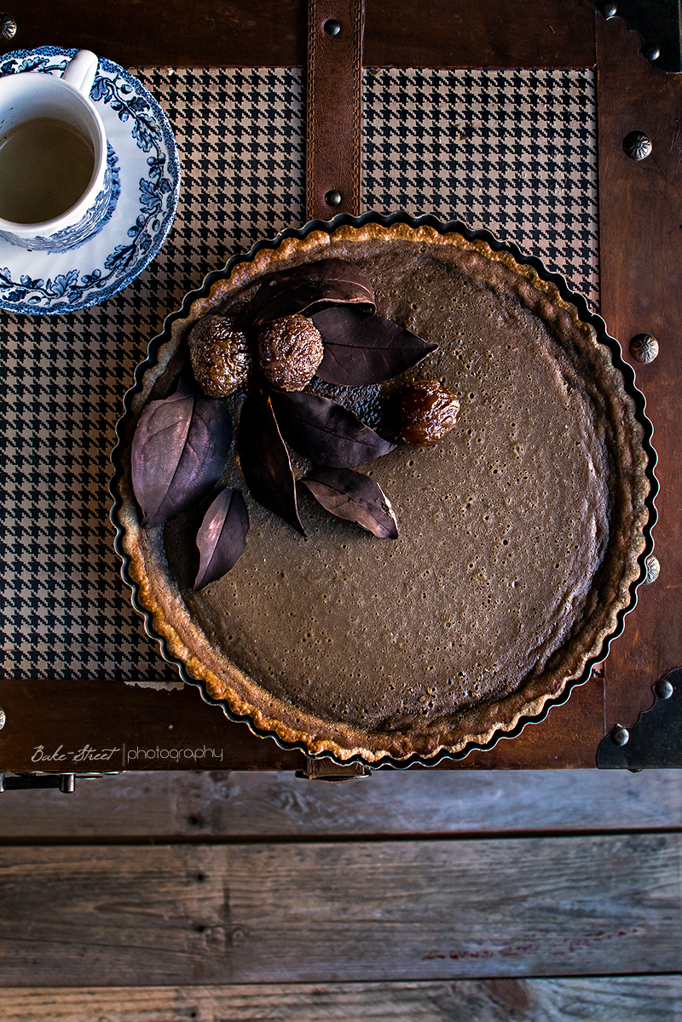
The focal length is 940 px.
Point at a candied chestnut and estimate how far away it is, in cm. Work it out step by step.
Pixel: (219, 356)
Opposite edges: (210, 315), (226, 395)
Apparent size = sqrt((226 - 210)^2 + (395 - 315)^2) = 82 px
Actual size ≈ 3.9 cm
Depth = focal length * actual size / apparent size = 940 * 3.9 / 82 = 44.7 cm
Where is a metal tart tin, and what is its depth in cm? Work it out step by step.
Pixel: (470, 237)
Opposite edges: (375, 765), (408, 216)
Apparent size = sqrt((408 - 375)^2 + (765 - 216)^2) = 550 px
Actual size ≈ 28.1 cm
Depth = focal length * actual size / apparent size = 940 * 28.1 / 550 = 48.0 cm
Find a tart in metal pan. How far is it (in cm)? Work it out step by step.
Pixel: (456, 504)
Opposite edges: (276, 737), (563, 279)
Apparent size = sqrt((563 - 276)^2 + (737 - 279)^2) = 540 px
Actual size ≈ 27.7 cm
Depth = focal length * actual size / apparent size = 940 * 27.7 / 540 = 48.2 cm
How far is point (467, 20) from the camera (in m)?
0.53
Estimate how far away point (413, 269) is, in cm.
48.7
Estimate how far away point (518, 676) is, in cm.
48.7
